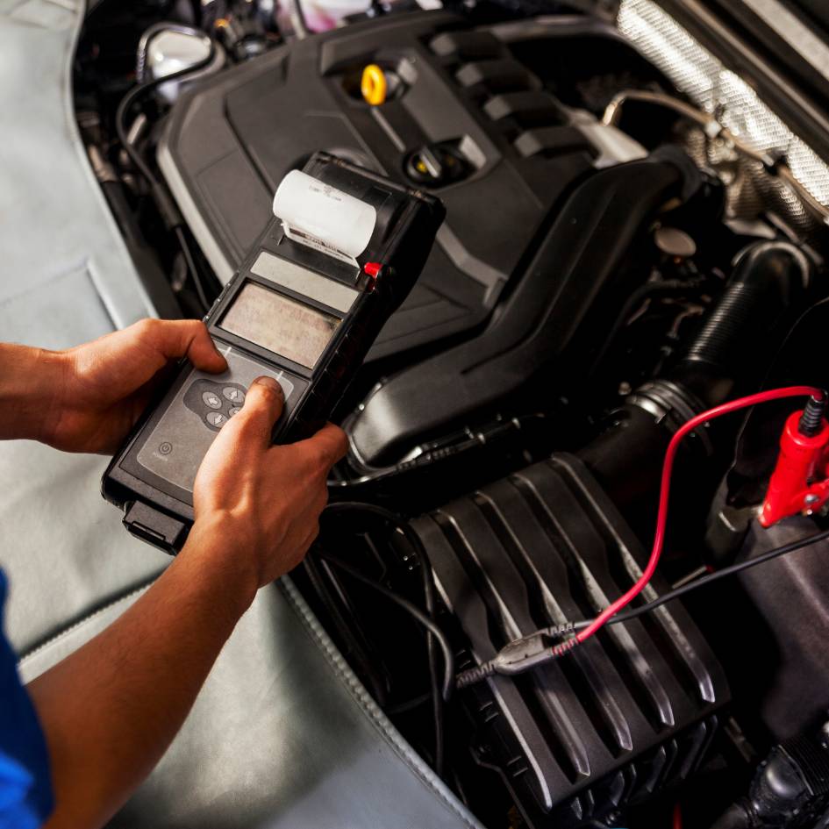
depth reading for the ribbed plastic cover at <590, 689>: 1.0 metres
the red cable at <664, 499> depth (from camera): 1.0 metres
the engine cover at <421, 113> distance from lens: 1.3 metres
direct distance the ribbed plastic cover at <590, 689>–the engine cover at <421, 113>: 0.6 metres
